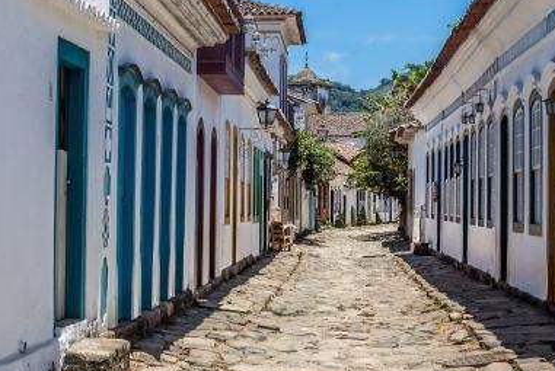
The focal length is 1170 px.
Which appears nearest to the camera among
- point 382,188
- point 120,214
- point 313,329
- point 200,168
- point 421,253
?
point 120,214

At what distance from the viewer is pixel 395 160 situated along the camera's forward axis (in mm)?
40762

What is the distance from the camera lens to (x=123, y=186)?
1133 centimetres

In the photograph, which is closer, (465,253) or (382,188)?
(465,253)

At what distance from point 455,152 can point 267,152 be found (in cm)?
749

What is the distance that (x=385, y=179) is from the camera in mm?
40957

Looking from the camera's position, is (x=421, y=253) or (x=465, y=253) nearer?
(x=465, y=253)

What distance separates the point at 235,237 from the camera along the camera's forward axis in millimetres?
21616

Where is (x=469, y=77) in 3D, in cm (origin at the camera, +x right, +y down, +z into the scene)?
(353, -198, 2133)

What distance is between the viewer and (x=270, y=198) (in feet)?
106

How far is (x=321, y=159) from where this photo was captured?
44306 mm

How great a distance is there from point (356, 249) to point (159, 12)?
22.7 m

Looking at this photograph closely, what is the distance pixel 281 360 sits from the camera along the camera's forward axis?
10948 millimetres

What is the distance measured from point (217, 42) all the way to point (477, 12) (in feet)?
12.3

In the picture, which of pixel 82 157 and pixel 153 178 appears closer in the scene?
pixel 82 157

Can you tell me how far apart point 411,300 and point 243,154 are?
730 cm

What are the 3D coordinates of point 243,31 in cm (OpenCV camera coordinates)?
(-51, -234, 1775)

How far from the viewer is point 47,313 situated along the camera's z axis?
8.50 m

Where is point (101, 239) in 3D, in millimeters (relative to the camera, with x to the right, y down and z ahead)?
(-1506, 459, 10112)

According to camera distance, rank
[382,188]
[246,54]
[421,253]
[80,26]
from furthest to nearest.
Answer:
[382,188], [421,253], [246,54], [80,26]

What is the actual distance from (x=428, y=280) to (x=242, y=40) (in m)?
5.40

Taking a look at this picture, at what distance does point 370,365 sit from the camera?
1050cm

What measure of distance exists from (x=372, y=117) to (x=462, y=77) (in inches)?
794
